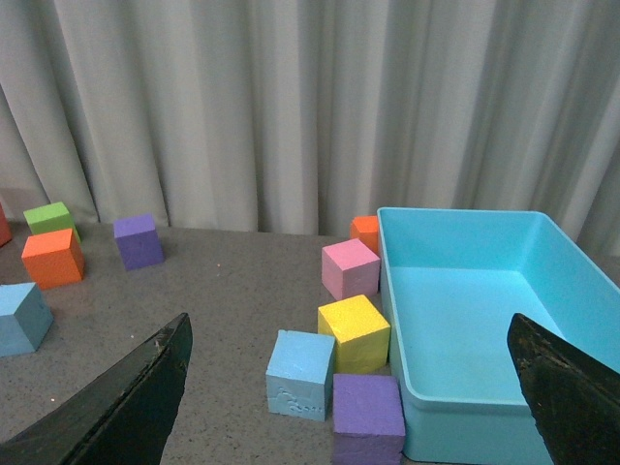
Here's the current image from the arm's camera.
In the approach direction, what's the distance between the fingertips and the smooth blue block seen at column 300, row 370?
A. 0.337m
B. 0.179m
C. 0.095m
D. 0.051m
B
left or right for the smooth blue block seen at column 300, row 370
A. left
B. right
A
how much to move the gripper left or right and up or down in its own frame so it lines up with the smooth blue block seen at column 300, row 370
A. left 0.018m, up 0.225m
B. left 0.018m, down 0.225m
B
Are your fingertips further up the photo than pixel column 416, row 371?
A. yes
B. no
A
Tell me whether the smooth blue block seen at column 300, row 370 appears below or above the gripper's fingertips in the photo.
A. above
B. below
B
